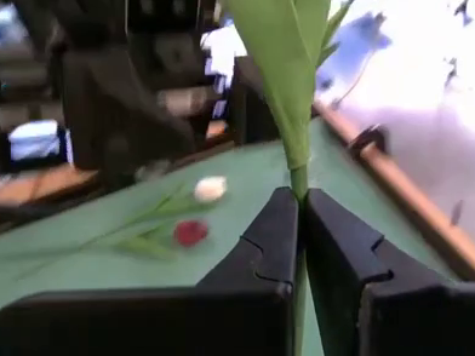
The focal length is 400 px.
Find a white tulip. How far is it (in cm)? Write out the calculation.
Location: (210, 187)
Opposite edges: (194, 190), (225, 190)
Apparent size = 225 - 194 = 31 px
Actual size ≈ 4.8 cm
Depth = focal length * actual size / apparent size = 400 * 4.8 / 31 = 61.9 cm
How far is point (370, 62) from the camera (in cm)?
269.4
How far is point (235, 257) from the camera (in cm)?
6.7
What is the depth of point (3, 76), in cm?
17.5
